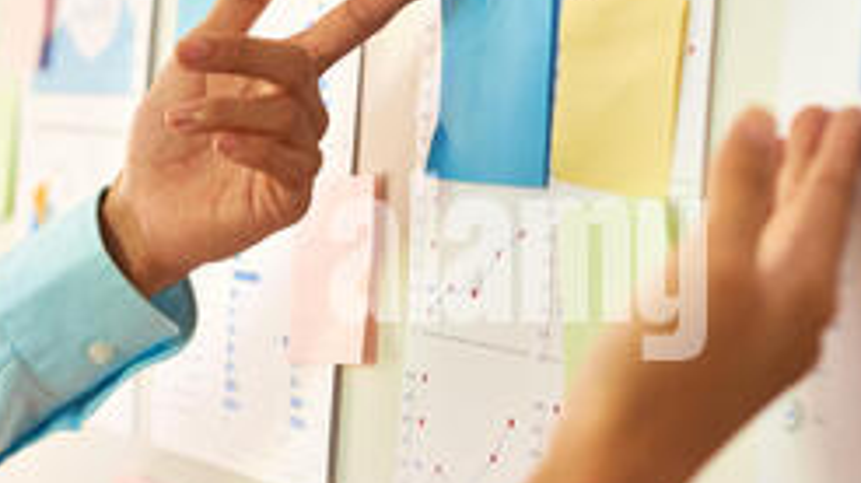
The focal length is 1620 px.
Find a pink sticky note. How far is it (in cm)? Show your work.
Pixel: (334, 274)
Endpoints: (323, 362), (344, 176)
Size in pixels = sqrt((344 - 323)**2 + (362 - 176)**2) = 187 px
True size ~ 8.0 cm
Depth = focal length * true size / size in pixels = 1620 * 8.0 / 187 = 69.3 cm
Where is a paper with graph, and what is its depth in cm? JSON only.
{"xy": [505, 232], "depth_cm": 61.8}
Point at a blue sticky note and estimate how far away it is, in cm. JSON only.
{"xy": [495, 78], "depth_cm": 61.9}
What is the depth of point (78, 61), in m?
0.84
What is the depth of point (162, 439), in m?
0.79
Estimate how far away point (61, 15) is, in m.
0.85
